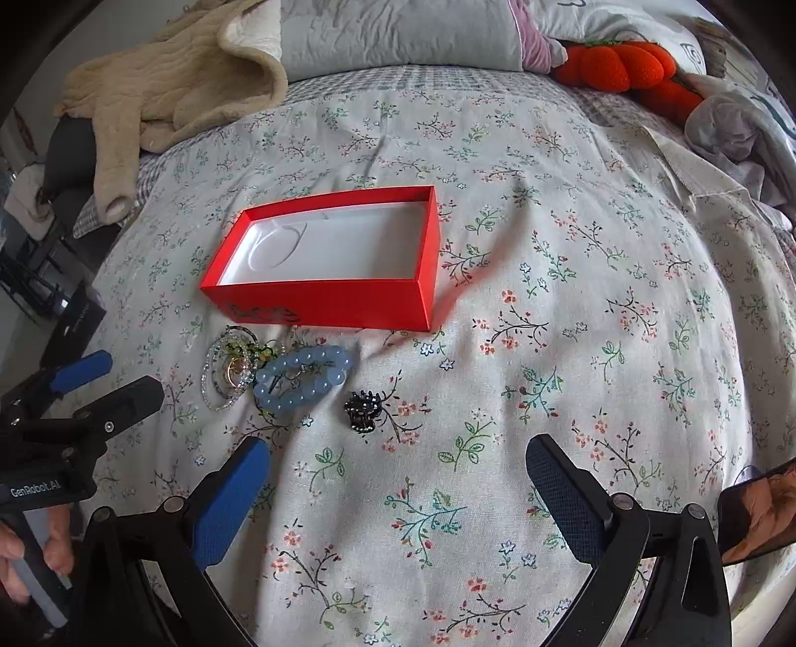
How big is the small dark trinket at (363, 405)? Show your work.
Actual size ≈ 2.8 cm
Edges: (353, 430), (370, 391)
Size in pixels = √((370 − 353)² + (430 − 391)²) = 43 px
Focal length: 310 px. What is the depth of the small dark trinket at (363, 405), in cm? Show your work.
Depth = focal length × actual size ÷ size in pixels = 310 × 2.8 ÷ 43 = 20.2 cm
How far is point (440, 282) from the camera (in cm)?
23.7
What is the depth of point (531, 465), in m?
0.101
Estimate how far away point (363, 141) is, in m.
0.356
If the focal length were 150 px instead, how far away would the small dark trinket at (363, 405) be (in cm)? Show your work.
Depth = focal length × actual size ÷ size in pixels = 150 × 2.8 ÷ 43 = 9.8 cm
